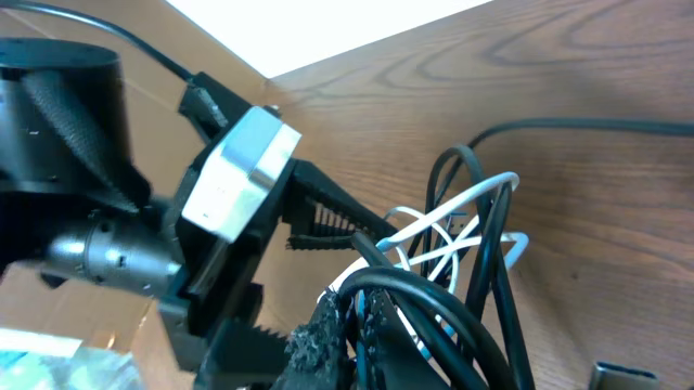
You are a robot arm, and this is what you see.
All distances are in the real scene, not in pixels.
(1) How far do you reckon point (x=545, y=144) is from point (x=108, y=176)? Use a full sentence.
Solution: Point (x=545, y=144) and point (x=108, y=176) sit about 362 mm from each other.
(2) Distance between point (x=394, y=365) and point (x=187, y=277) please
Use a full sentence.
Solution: The Euclidean distance from point (x=394, y=365) to point (x=187, y=277) measures 128 mm.
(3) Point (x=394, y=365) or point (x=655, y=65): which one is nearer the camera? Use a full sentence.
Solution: Measured from the camera, the closer of point (x=394, y=365) and point (x=655, y=65) is point (x=394, y=365).
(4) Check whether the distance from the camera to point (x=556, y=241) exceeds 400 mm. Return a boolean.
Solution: False
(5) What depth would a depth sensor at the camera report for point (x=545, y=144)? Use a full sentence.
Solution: Point (x=545, y=144) has a depth from the camera of 345 mm.
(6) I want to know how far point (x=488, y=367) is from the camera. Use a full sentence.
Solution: Relative to the camera, point (x=488, y=367) sits at a depth of 77 mm.
